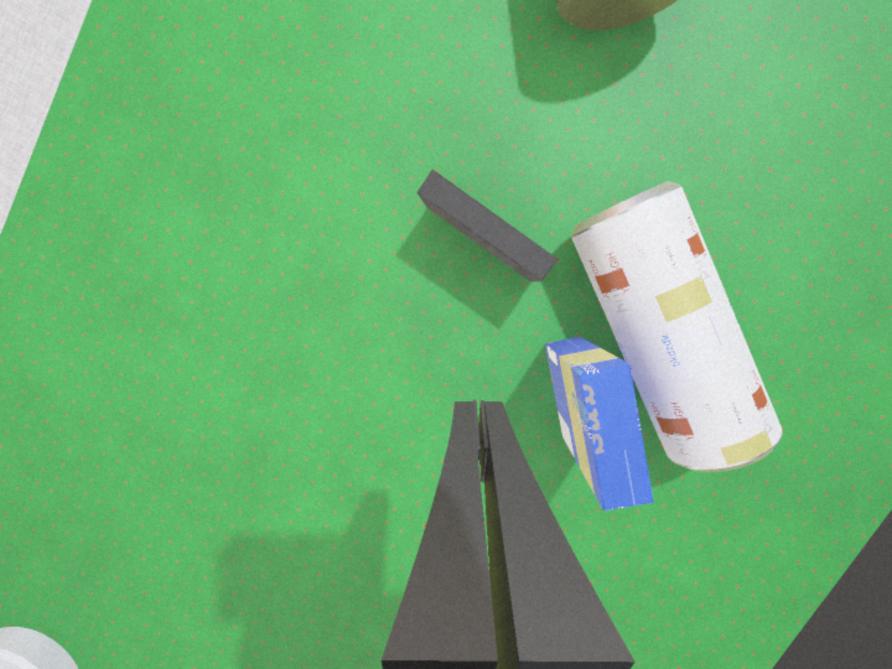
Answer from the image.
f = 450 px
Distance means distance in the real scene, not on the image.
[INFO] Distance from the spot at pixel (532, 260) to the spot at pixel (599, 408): 2.9 inches
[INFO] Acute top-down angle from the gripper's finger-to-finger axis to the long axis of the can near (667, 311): 64°
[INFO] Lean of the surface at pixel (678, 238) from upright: 71°
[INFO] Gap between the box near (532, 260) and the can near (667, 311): 0.5 inches
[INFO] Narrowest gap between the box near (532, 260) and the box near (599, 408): 1.4 inches
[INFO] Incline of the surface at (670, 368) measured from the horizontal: 35°
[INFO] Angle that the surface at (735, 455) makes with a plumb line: 78°
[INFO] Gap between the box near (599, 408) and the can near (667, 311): 0.5 inches
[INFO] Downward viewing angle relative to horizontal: 82°
